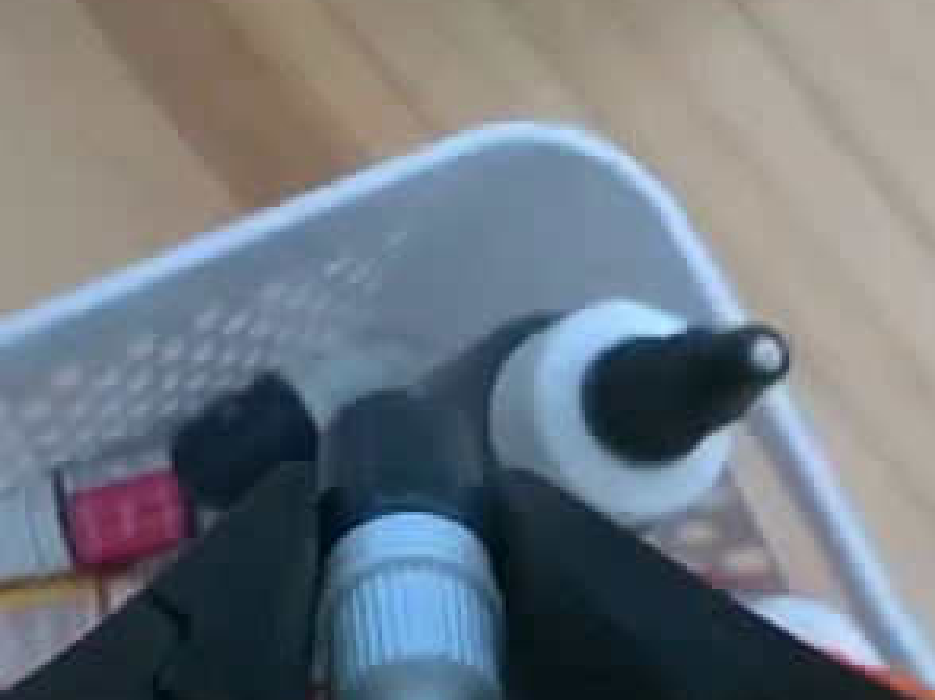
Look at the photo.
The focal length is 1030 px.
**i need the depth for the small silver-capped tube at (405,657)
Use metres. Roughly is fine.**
Around 0.08 m

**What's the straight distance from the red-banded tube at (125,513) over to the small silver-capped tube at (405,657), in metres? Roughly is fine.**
Around 0.11 m

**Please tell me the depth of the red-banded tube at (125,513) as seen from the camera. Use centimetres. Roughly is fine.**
Around 18 cm

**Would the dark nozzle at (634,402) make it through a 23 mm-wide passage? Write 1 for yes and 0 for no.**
1

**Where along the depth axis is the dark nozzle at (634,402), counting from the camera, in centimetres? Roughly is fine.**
Around 12 cm

